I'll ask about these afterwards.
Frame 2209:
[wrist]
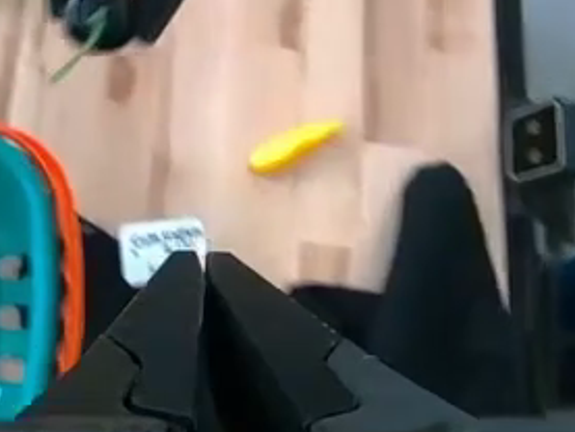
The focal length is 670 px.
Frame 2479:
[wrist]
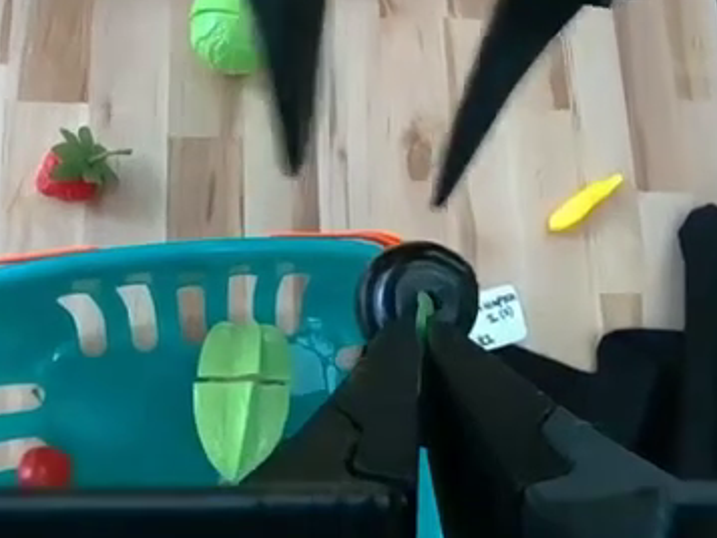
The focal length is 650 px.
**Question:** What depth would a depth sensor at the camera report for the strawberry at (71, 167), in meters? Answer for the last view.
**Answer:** 0.334

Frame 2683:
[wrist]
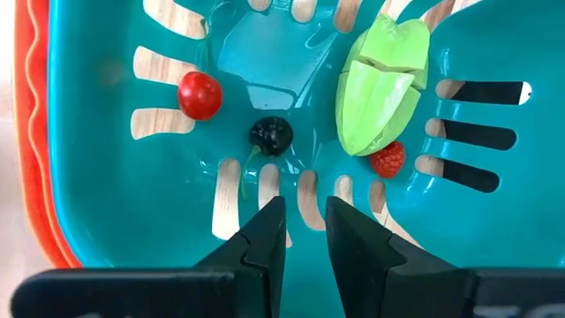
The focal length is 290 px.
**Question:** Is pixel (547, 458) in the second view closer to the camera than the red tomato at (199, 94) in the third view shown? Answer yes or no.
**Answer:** yes

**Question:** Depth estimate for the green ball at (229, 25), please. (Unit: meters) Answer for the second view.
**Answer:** 0.360

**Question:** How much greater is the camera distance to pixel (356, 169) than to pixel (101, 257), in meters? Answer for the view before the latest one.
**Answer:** 0.135

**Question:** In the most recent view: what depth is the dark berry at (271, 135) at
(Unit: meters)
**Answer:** 0.162

